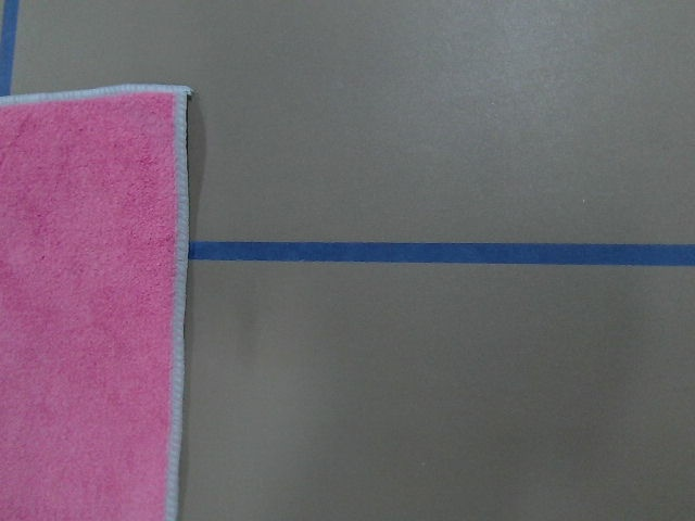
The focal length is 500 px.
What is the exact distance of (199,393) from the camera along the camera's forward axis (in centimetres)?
25.9

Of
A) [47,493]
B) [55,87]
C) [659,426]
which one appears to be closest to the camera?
[659,426]

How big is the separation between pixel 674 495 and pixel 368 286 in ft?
0.547

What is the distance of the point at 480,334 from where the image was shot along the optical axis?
242mm

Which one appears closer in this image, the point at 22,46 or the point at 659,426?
the point at 659,426

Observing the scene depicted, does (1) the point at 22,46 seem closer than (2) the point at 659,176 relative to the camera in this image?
No

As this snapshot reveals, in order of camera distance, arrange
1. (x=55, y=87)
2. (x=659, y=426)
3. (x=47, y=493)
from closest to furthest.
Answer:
(x=659, y=426) → (x=47, y=493) → (x=55, y=87)

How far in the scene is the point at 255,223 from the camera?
265mm

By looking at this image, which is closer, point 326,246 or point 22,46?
point 326,246

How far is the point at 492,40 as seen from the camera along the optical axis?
25.6cm

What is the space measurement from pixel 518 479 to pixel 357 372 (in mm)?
89

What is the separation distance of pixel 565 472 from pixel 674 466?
48mm

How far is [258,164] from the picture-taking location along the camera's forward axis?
26.9 cm

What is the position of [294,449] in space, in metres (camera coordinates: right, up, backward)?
(-0.026, -0.095, -0.250)

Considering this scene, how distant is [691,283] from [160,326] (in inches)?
10.24

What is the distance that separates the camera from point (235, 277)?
0.264 metres

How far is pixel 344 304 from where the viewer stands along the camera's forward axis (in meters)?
0.254

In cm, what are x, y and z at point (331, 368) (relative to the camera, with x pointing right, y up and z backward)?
(-0.8, -5.5, -25.1)

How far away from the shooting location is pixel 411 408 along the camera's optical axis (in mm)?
244

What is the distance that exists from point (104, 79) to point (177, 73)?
1.77 inches

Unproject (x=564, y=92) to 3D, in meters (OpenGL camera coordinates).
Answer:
(0.107, 0.082, -0.248)

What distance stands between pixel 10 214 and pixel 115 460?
152mm

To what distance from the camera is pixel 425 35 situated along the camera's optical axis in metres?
0.262
